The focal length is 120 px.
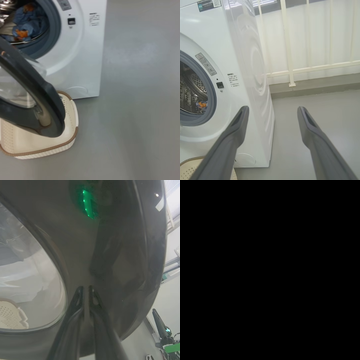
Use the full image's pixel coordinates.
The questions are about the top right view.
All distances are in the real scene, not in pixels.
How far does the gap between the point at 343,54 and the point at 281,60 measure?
632 mm

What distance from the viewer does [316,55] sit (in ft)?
4.305

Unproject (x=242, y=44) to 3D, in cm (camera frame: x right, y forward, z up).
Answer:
(-9.8, 43.9, 15.5)

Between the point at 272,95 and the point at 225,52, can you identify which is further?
the point at 272,95

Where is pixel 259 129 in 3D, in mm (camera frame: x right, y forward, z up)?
(-47, 502, -165)

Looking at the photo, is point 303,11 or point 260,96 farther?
point 303,11

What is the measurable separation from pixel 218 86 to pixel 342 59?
129.4cm

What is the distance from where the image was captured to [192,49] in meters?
0.398

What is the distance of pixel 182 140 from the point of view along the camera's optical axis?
0.551 m

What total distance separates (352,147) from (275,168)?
1.347 ft

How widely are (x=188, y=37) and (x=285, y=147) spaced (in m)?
0.674

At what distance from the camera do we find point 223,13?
0.340 m

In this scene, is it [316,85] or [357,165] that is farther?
[316,85]

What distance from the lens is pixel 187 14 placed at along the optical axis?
34.6 cm

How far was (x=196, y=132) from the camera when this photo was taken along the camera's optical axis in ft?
1.781

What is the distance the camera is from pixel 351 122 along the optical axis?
2.562 ft

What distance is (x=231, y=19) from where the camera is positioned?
0.373 metres
